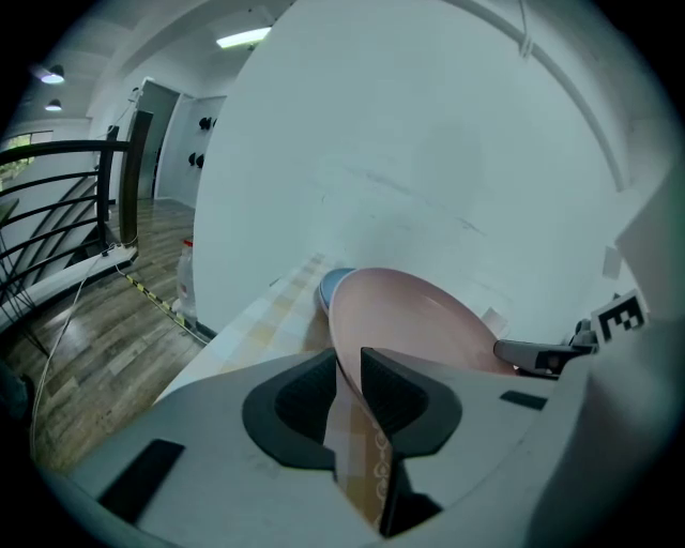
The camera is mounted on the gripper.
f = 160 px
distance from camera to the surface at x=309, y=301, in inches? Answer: 11.5 inches.
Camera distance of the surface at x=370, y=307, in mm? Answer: 195 millimeters.
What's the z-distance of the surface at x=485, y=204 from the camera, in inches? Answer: 16.1 inches.
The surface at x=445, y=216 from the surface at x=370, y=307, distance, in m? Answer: 0.435 meters.
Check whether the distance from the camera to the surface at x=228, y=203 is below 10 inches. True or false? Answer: False.
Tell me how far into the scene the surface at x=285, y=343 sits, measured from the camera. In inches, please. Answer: 7.6 inches.
